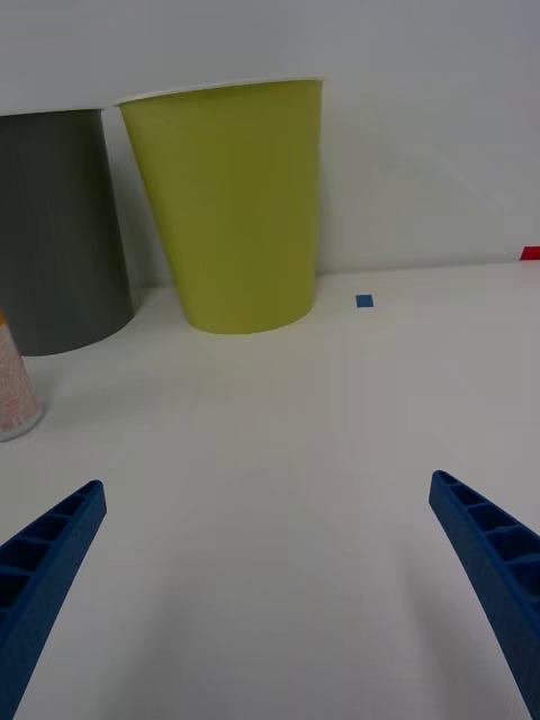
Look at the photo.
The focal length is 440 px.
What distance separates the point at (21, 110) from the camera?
523 millimeters
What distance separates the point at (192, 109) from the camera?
358 millimeters
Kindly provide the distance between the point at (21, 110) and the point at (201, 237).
309 millimeters
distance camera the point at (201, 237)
425 millimeters
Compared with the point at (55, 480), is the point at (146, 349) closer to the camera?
nope
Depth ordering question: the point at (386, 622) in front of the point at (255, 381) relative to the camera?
yep
